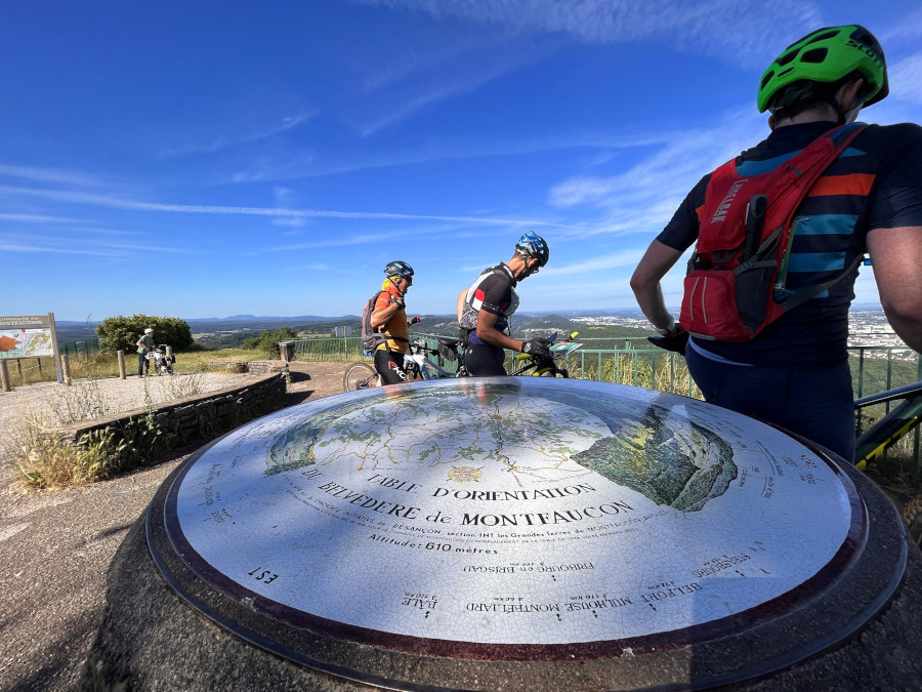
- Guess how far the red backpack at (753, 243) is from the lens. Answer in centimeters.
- Approximately 108.3 centimeters.
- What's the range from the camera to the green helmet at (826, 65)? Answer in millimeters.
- Approximately 1081 millimeters.
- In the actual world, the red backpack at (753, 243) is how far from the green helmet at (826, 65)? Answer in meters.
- Approximately 0.397 meters.
